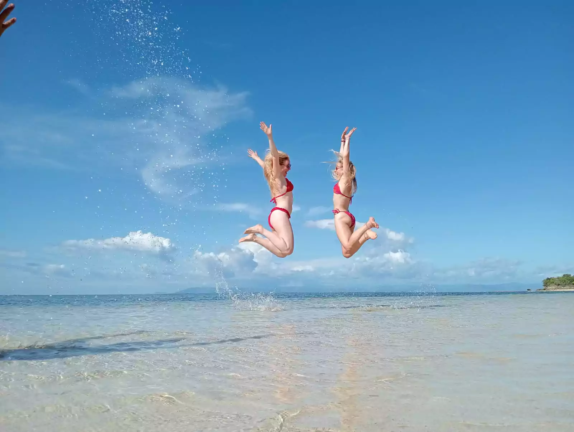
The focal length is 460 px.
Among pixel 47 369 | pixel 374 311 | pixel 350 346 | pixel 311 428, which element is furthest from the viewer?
pixel 374 311

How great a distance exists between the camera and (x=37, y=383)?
17.4 ft

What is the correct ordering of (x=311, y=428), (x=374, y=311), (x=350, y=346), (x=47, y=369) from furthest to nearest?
(x=374, y=311) > (x=350, y=346) > (x=47, y=369) > (x=311, y=428)

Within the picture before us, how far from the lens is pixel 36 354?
7.36 meters

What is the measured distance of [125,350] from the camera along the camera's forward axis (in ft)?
24.9

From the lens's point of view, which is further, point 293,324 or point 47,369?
point 293,324

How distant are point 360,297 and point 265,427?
129ft

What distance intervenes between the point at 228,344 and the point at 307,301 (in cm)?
2147

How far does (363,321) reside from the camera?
484 inches

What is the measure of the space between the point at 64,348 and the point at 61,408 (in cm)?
409

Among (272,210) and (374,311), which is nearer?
(272,210)

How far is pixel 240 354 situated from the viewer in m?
6.95

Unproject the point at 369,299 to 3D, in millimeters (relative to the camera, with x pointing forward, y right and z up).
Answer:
(36062, 6549, -6577)

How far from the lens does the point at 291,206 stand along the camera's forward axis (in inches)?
328

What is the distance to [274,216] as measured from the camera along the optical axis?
8133 mm

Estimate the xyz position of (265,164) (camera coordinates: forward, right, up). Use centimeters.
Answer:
(827, -39, 93)

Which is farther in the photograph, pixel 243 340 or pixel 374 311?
pixel 374 311

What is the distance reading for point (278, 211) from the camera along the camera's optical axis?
26.8 ft

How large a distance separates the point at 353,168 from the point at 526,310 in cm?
1120

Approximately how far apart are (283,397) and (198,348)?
3.46m

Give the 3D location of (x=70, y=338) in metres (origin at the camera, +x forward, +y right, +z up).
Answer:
(9.19, -4.36, -2.48)

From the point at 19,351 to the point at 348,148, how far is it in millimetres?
6654

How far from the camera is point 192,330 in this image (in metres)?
10.1
